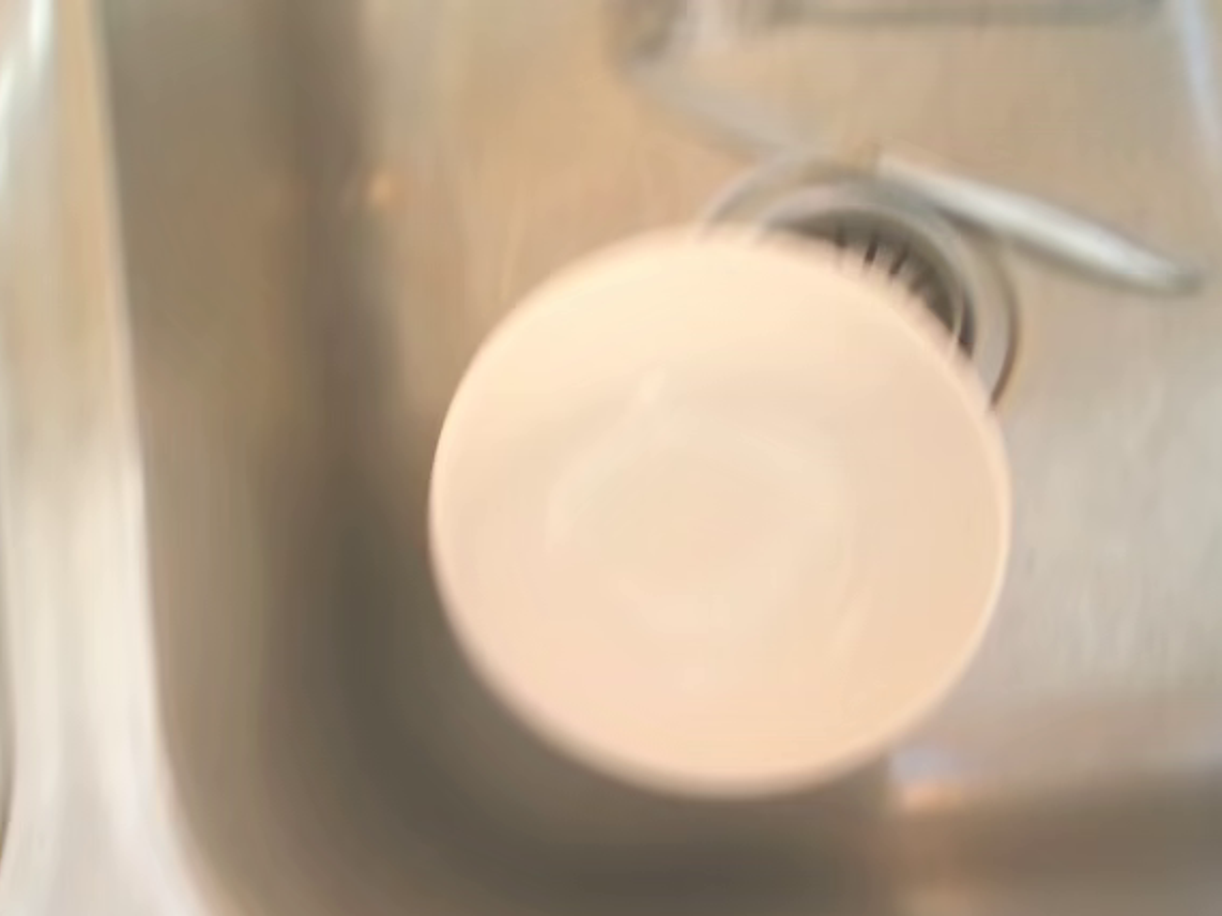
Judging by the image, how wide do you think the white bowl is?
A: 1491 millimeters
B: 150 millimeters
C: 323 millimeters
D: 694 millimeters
B
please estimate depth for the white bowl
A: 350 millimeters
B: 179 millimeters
A
